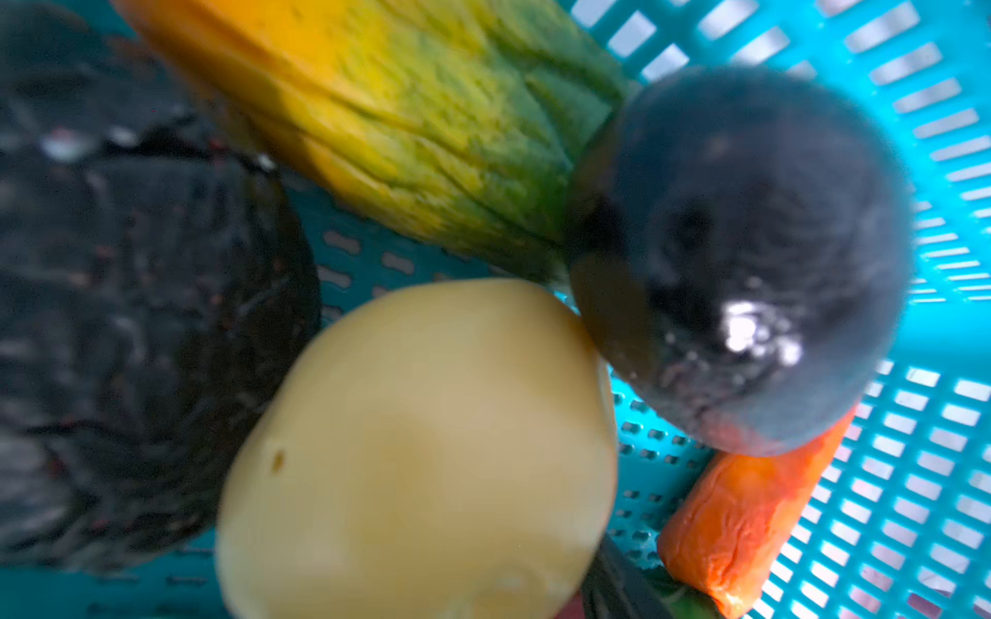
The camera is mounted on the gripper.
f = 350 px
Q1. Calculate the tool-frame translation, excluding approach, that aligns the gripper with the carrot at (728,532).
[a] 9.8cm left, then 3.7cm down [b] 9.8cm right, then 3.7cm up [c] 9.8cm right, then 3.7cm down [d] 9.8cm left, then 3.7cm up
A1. c

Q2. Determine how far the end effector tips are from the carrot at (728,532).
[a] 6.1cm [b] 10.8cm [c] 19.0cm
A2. b

